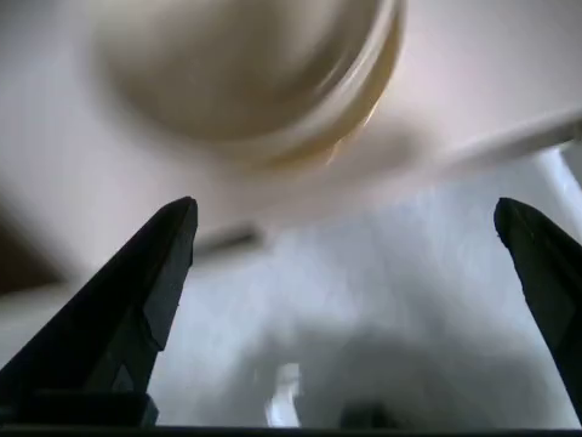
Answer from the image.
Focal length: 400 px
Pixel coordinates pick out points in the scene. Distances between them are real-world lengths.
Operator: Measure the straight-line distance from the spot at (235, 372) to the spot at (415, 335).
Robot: ~34.1 cm
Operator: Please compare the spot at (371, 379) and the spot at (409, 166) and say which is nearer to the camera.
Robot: the spot at (409, 166)
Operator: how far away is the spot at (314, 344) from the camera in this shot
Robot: ~68.3 cm
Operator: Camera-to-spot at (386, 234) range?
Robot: ~62.1 cm
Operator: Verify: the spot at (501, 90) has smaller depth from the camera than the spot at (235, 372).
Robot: yep
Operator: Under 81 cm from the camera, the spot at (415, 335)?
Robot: yep
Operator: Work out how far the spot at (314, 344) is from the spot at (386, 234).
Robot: ~22.8 cm
